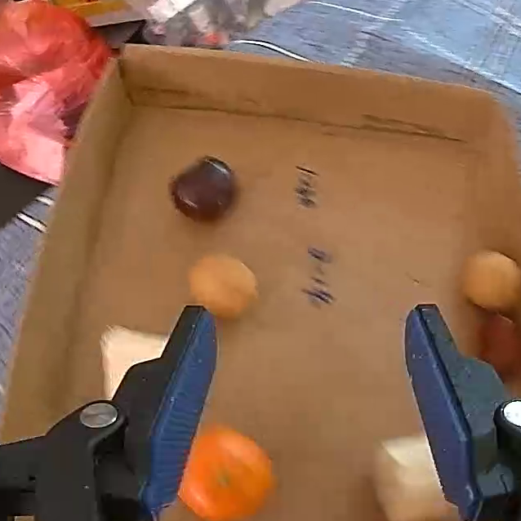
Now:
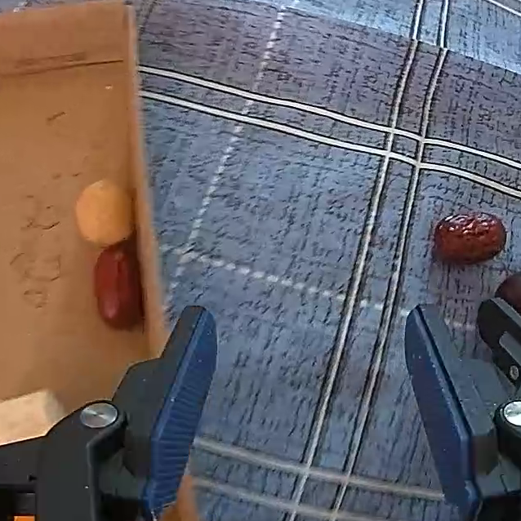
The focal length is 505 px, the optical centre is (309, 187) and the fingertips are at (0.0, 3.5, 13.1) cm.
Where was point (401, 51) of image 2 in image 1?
out of view
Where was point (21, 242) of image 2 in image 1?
[399, 292]
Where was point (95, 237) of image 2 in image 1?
[483, 301]
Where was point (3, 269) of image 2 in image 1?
[385, 317]
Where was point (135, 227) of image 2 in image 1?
out of view
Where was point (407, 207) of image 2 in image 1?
out of view
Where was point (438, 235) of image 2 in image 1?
out of view
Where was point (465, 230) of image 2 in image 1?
out of view
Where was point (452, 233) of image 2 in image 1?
out of view
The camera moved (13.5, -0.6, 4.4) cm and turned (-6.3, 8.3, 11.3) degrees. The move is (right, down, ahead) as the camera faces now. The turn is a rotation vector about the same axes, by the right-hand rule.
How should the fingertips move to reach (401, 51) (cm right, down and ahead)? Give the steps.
In image 1: out of view, so can't triangulate
Depth ~ 24.5 cm
Right of the camera ~ 4.6 cm
Down from the camera ~ -6.9 cm
Offset = (right, down, depth) - fingertips = (4.6, -6.9, 24.5) - (0.0, 3.5, 13.1) = (4.6, -10.4, 11.4) cm
Would the fingertips close on that exact spot? no
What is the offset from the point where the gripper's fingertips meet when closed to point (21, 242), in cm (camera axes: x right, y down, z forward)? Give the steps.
In image 1: (399, 292)
Lens distortion: too large to triangulate
Depth ~ 18.4 cm
Right of the camera ~ -11.9 cm
Down from the camera ~ 2.3 cm
Offset = (right, down, depth) - fingertips = (-11.9, 2.3, 18.4) - (0.0, 3.5, 13.1) = (-11.9, -1.2, 5.3) cm
Would the fingertips close on that exact spot? no
